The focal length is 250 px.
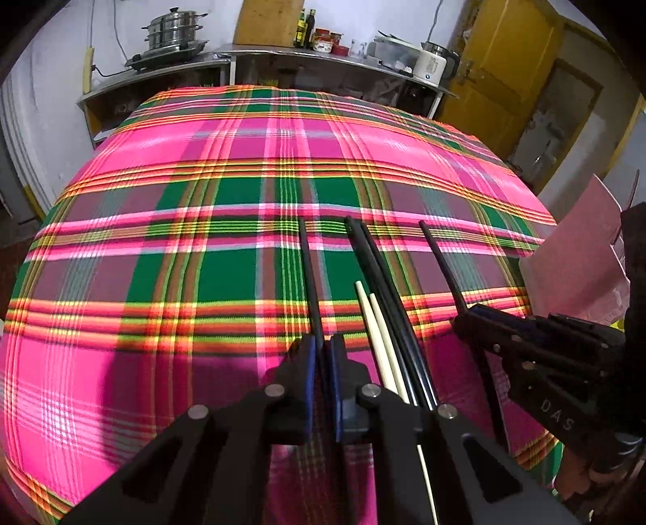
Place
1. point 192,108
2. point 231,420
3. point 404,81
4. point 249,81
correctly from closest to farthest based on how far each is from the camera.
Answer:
point 231,420 < point 192,108 < point 249,81 < point 404,81

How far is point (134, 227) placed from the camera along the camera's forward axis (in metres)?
0.141

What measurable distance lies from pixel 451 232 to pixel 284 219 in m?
0.145

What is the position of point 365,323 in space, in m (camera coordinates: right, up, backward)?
(0.027, -0.026, -0.138)

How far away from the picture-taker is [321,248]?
0.160 m

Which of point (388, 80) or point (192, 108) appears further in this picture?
point (388, 80)

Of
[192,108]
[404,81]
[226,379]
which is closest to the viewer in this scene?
[226,379]

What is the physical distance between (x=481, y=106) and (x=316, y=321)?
172.8cm

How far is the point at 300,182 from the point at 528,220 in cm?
34.7

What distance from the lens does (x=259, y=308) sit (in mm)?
130

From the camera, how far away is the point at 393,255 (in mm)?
169

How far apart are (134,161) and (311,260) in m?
0.213

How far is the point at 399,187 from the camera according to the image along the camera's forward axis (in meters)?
0.210

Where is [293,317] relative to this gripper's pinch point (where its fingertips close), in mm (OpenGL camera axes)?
(-13, 14, -1)

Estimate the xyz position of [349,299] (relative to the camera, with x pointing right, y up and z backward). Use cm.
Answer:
(1.8, -1.3, -14.4)

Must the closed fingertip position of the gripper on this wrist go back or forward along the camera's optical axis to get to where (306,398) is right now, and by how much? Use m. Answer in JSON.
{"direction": "back", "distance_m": 0.059}

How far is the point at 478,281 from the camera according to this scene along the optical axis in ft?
0.566

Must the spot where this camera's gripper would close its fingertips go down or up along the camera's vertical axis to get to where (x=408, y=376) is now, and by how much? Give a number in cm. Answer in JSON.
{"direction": "down", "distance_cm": 1.9}

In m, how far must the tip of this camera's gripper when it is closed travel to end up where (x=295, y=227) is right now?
0.078

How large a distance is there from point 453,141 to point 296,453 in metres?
0.525

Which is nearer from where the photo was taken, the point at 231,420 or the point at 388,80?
the point at 231,420

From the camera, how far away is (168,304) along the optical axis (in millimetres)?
120

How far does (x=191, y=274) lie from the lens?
0.132 m

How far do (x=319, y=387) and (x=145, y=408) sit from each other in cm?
9.0

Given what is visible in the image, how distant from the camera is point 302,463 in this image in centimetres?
9.1

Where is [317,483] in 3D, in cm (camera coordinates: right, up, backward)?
(-0.1, -9.6, -8.6)

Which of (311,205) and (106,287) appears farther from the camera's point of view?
(311,205)
